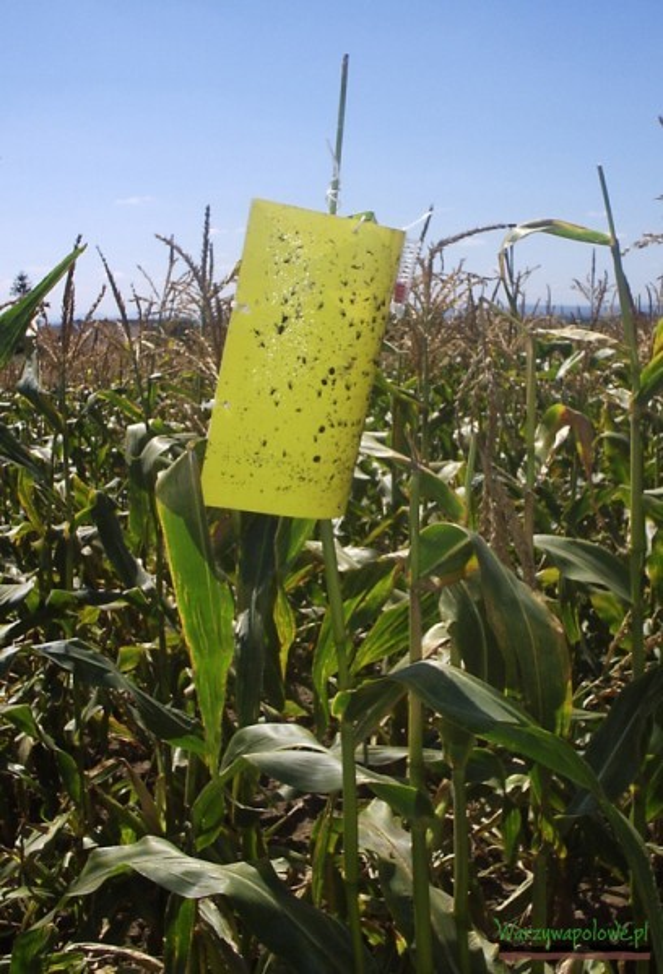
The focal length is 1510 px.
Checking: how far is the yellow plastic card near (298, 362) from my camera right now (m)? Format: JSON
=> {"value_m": 1.16}
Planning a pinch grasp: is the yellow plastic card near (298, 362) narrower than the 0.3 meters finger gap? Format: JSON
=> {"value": true}
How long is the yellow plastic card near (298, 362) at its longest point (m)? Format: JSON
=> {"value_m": 0.23}
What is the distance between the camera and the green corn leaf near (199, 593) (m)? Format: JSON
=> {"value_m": 1.37}
